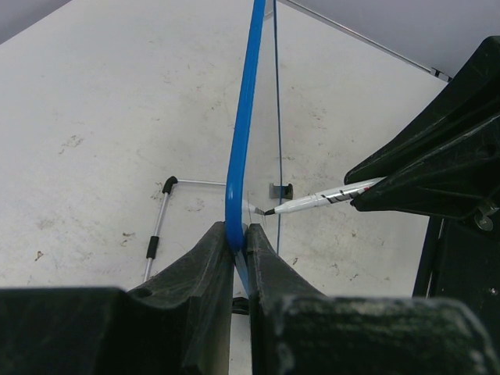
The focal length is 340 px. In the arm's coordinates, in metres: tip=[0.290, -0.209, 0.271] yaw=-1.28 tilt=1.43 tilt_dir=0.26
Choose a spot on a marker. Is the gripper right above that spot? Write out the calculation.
Marker: pixel (341, 194)
Going straight down, the gripper lands at: (201, 326)
Gap right in the image ≈ 0.073 m
Gap up in the image ≈ 0.051 m
Image right, in the arm's axes = (cos(yaw), sin(yaw)) = (cos(-1.28), sin(-1.28)) = (0.287, -0.958)
Image up, in the arm's axes = (-sin(yaw), cos(yaw)) = (0.958, 0.287)
Move = gap right × image right + gap up × image up = 0.073 × (0.287, -0.958) + 0.051 × (0.958, 0.287) = (0.070, -0.055) m
New position = tip + move = (0.290, -0.209) + (0.070, -0.055) = (0.360, -0.264) m
Length of the move = √(0.070² + (-0.055)²) = 0.089 m
Lined up (within 0.02 m)? 0.089 ≥ 0.02, so no
